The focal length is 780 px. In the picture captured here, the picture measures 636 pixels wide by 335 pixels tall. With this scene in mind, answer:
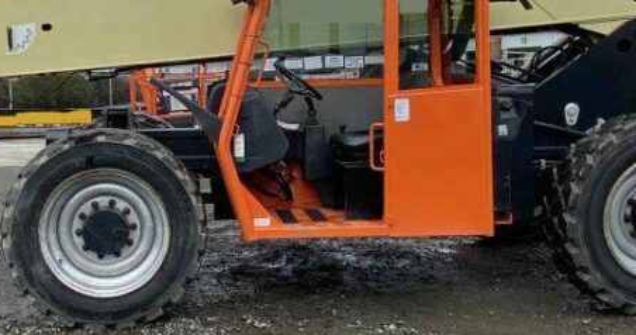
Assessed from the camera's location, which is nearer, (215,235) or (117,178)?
(117,178)

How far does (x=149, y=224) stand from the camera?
452 cm

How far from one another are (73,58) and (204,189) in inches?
58.1

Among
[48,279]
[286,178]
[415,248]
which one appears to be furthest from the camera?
[415,248]

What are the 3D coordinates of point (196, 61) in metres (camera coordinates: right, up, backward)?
(-0.81, 0.71, -5.12)

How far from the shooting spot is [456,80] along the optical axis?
16.9ft

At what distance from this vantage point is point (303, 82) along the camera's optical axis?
207 inches

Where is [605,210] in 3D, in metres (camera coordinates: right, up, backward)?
(1.67, -0.25, -4.90)

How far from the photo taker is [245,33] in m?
4.65

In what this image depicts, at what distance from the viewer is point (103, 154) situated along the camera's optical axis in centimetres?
436

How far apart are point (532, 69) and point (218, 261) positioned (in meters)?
2.85

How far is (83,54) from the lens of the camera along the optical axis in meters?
4.84

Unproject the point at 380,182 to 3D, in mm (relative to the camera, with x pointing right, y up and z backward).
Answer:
(379, -93, -4981)

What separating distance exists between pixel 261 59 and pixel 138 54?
0.80 metres

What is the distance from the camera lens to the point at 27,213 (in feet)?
14.1

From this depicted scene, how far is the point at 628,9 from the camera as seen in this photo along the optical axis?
5.40 metres

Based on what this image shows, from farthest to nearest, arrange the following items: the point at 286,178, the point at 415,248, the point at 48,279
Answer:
the point at 415,248 > the point at 286,178 > the point at 48,279

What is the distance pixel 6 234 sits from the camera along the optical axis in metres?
4.28

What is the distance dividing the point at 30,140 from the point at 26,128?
0.91 metres

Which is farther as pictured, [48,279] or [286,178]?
[286,178]

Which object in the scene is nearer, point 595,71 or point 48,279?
point 48,279

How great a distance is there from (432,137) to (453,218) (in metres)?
0.50

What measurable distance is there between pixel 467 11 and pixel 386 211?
4.56ft
